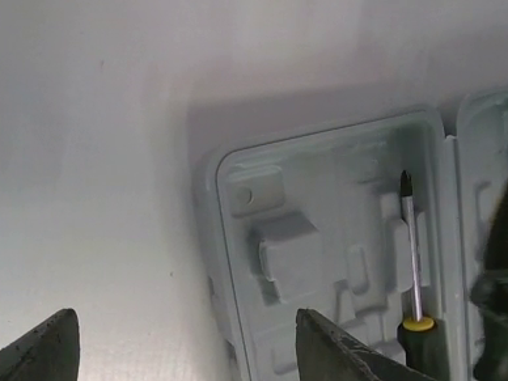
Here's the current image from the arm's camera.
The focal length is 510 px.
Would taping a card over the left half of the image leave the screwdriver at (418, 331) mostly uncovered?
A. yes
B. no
A

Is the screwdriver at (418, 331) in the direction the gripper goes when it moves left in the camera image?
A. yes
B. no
B

